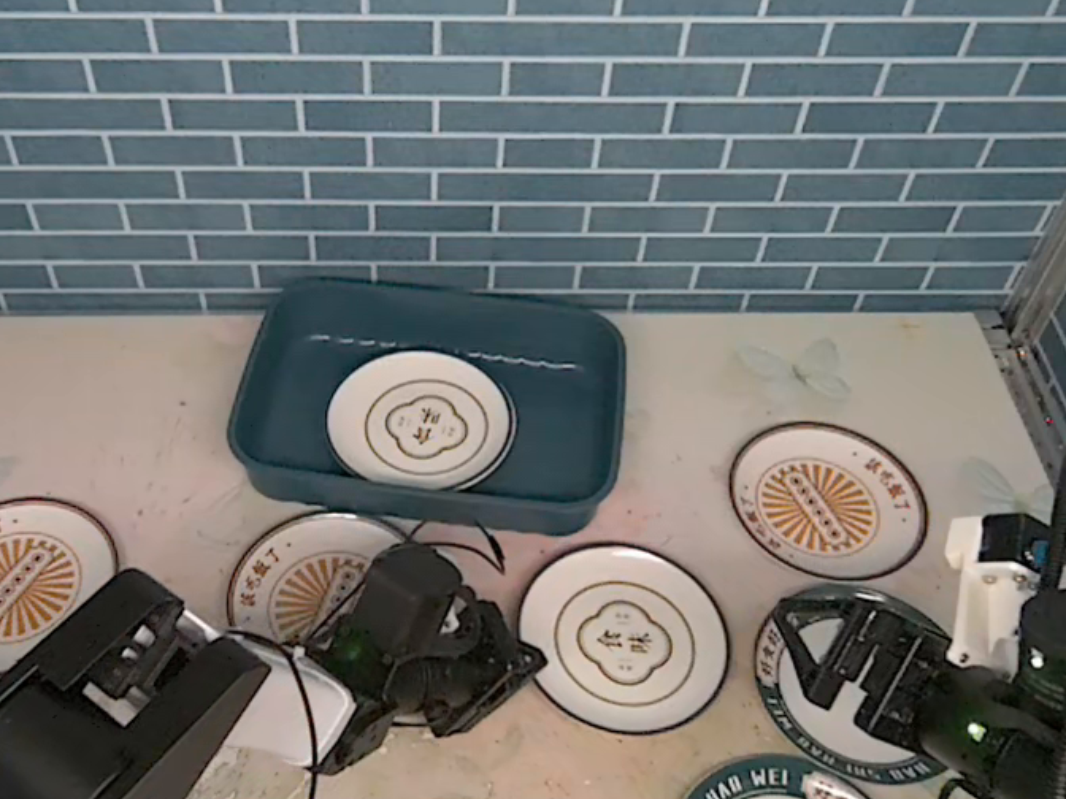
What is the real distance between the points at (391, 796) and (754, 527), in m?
0.41
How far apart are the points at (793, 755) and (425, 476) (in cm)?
39.6
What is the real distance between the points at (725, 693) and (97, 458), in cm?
62.0
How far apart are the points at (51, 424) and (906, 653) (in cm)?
84.1
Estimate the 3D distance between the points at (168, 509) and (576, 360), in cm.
43.1
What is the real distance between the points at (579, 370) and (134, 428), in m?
0.45
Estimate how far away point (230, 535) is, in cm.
106.8
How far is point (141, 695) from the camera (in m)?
0.59
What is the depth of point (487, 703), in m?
0.90
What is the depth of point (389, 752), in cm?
93.4
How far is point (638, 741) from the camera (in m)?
0.94
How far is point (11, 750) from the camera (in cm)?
53.1
